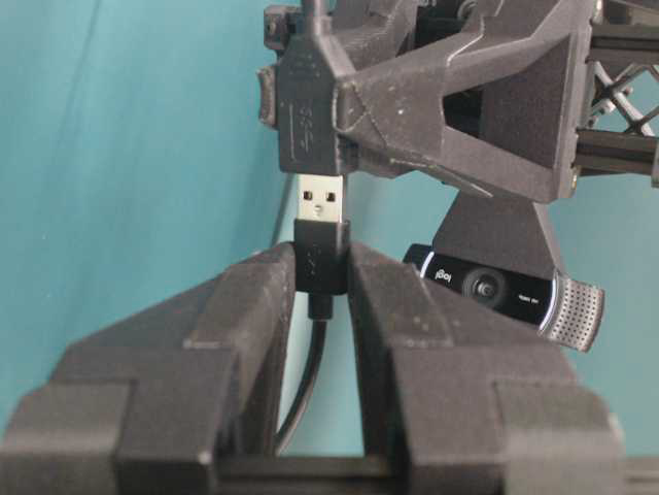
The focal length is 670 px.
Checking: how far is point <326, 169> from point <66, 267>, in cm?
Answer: 24.4 centimetres or so.
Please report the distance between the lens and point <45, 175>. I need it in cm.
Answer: Around 31.6 centimetres.
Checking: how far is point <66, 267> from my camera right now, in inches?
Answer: Somewhere near 13.9 inches.
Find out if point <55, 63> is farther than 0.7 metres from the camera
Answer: No.
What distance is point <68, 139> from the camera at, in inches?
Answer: The depth is 12.7 inches.
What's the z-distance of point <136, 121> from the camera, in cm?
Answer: The camera is 36.6 centimetres from point <136, 121>.
